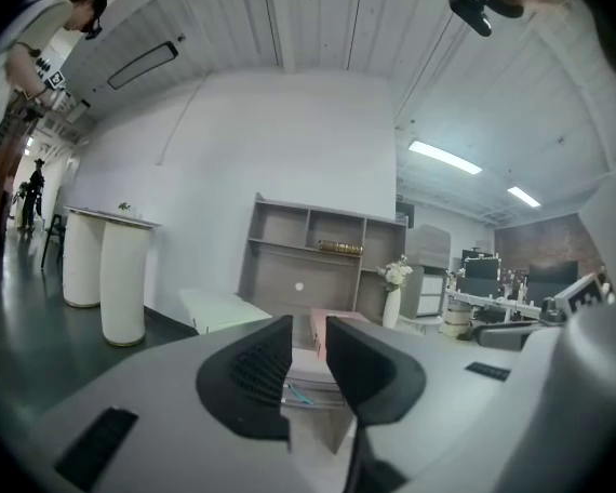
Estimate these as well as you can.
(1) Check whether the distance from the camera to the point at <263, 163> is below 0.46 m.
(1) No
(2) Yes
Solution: (1)
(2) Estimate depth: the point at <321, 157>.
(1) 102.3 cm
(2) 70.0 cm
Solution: (1)
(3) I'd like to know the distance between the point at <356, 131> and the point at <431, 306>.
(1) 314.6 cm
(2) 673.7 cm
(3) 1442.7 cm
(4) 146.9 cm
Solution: (4)
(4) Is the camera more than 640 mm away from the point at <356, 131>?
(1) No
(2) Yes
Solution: (2)
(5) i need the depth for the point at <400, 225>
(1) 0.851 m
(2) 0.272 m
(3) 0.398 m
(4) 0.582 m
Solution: (1)
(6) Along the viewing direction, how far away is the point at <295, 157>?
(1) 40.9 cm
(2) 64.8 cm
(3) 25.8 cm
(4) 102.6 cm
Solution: (4)
